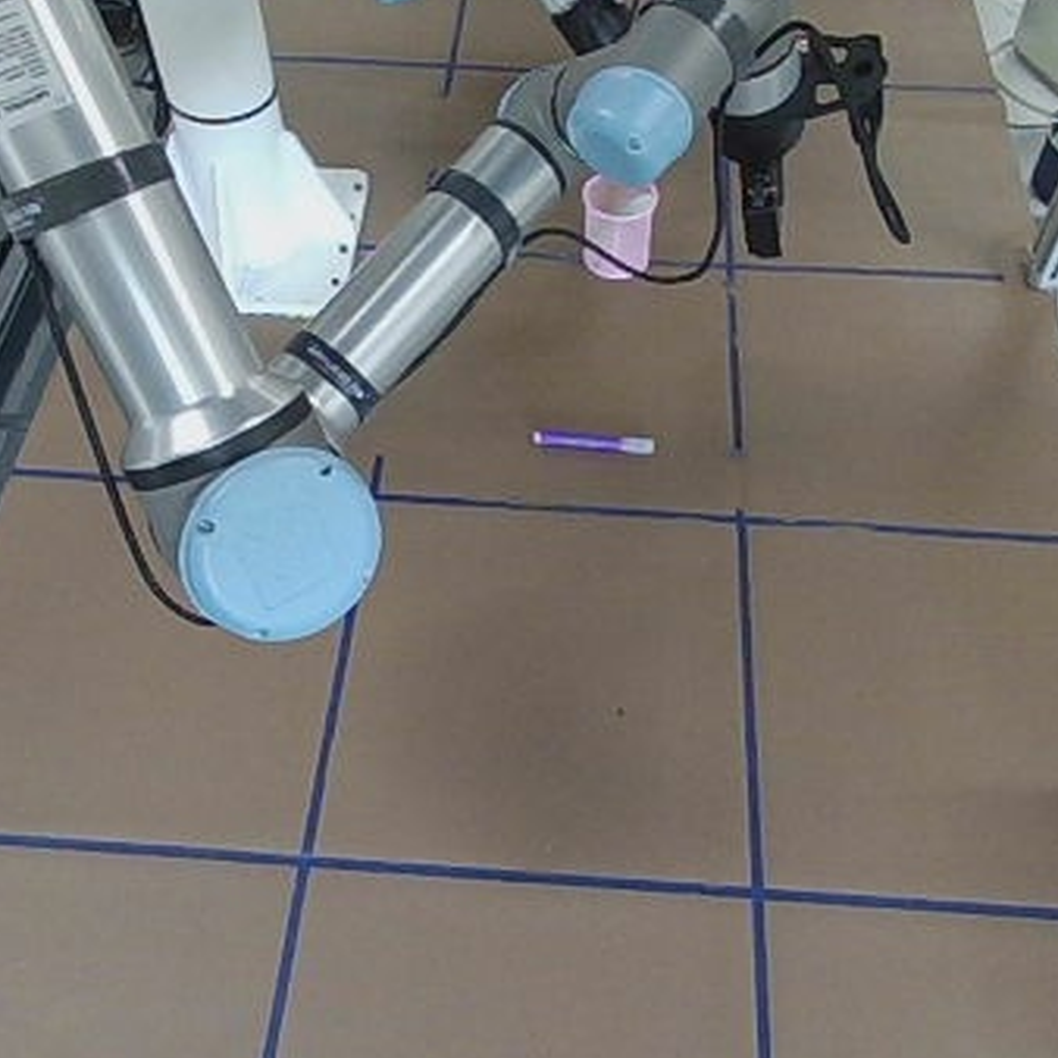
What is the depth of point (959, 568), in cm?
120.5
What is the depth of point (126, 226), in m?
0.611
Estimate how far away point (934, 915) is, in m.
0.997
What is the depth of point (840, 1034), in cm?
94.2
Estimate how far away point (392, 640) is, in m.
1.152
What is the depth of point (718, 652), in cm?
114.6
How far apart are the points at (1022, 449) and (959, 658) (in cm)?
29.6
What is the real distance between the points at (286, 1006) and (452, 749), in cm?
26.3
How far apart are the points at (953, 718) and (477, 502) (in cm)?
52.6
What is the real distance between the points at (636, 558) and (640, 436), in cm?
16.3
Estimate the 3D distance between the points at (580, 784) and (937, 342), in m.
0.722
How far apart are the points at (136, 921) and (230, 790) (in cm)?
13.5
